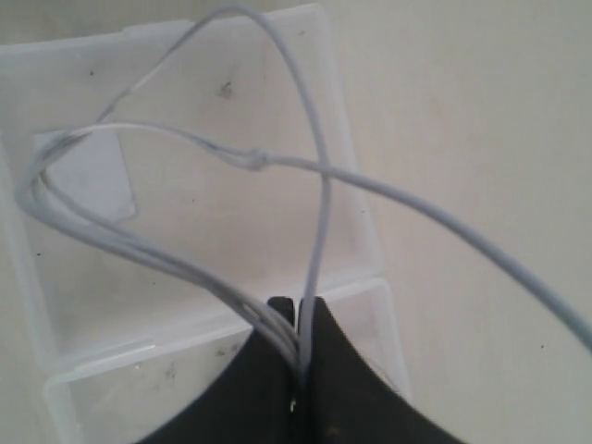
Does the camera see the point at 518,89 from a shorter distance than the point at 117,50? Yes or no?
Answer: no
How far back from the lens is the point at 370,250 in meters?
Answer: 0.168 metres
Which is further off, the point at 520,237 or the point at 47,25?
Answer: the point at 520,237
If I'm looking through this camera, how far away is the point at 124,367 in meters?
Answer: 0.149 metres
I'm wondering how far the point at 47,25 is from the point at 117,50. Report lengths in meters.
Answer: 0.021 metres
Quick one: depth of the point at 320,178 in meters?
Answer: 0.165 metres
